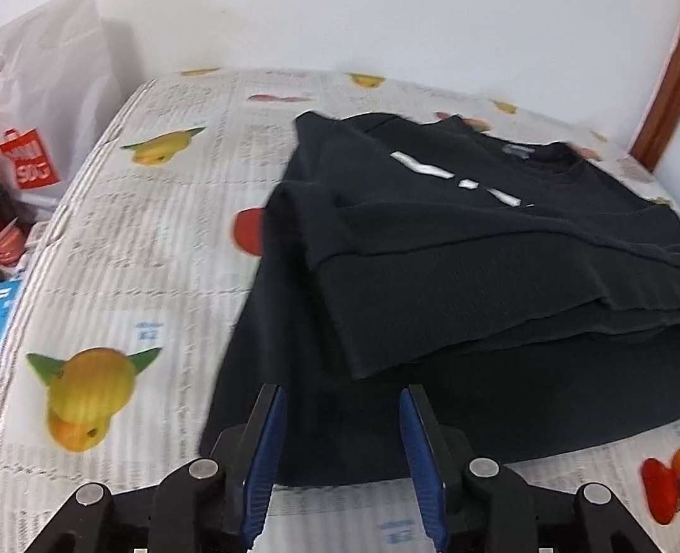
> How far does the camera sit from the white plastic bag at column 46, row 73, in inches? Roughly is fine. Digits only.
13
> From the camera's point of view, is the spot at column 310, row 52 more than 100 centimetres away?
no
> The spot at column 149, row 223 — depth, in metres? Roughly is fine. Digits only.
0.26
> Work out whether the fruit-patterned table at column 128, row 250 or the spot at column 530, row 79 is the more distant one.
spot at column 530, row 79
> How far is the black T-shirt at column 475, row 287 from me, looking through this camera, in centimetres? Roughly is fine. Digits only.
18
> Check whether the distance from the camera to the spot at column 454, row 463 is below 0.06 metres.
no
